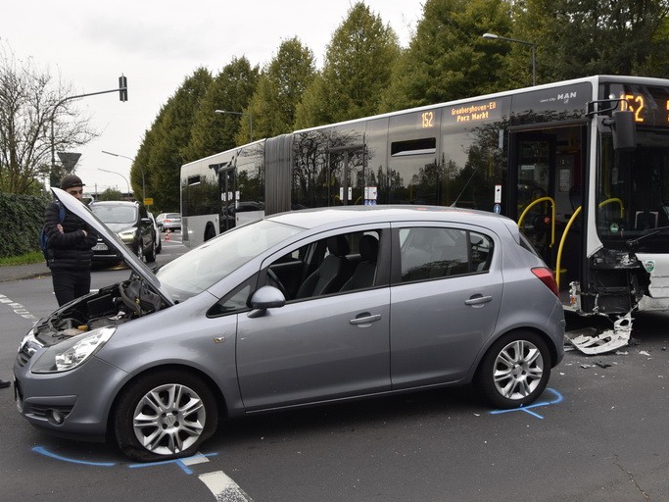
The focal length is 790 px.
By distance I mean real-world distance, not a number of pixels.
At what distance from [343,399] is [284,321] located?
745mm

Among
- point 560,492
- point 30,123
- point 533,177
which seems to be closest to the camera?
point 560,492

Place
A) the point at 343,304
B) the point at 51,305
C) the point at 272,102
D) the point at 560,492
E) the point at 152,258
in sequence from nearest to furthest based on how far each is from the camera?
the point at 560,492 → the point at 343,304 → the point at 51,305 → the point at 152,258 → the point at 272,102

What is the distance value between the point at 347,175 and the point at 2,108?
19439 millimetres

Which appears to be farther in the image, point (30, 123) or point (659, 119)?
point (30, 123)

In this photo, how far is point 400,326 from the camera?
5716 mm

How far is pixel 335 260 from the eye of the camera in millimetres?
5990

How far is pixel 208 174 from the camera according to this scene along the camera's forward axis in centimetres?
2474

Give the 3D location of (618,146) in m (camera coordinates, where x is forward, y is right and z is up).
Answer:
(8.26, 3.00, 1.10)

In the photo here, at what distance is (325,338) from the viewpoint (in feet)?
18.0

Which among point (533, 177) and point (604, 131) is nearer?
point (604, 131)

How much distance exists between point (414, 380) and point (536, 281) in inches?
53.1

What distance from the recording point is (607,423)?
19.4 feet

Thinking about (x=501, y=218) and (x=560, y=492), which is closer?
(x=560, y=492)

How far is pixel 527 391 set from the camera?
6.36 metres

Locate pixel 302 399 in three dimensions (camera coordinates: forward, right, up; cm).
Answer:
(548, -22, -103)

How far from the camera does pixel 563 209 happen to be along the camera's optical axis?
32.7 feet

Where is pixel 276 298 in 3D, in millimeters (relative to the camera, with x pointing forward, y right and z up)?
(5276, -382, -317)

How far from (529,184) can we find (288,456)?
616cm

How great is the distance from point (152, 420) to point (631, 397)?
4.05 metres

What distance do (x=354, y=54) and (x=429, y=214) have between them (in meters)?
41.6

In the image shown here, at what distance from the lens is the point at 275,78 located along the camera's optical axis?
58268 mm

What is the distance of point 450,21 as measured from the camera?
1570 inches
